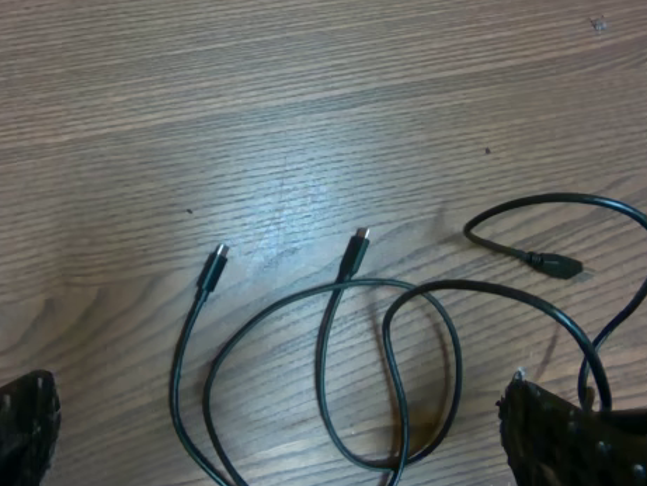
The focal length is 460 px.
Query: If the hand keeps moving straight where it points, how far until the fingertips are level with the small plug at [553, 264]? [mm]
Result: 202
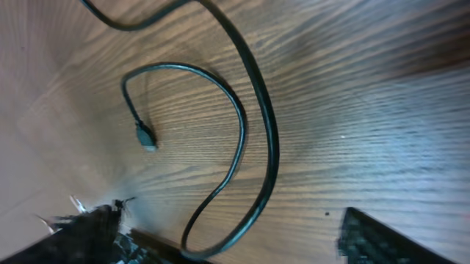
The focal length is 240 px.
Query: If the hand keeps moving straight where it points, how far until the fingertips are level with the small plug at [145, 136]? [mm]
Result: 163
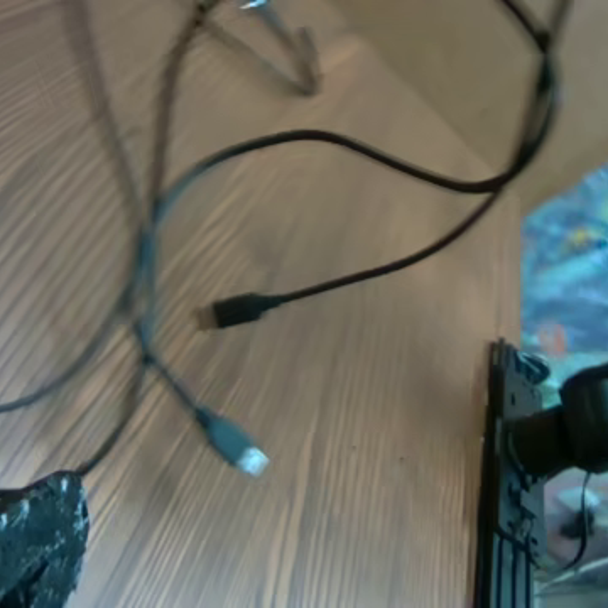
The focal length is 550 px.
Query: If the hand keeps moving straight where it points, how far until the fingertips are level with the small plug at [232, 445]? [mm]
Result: 233
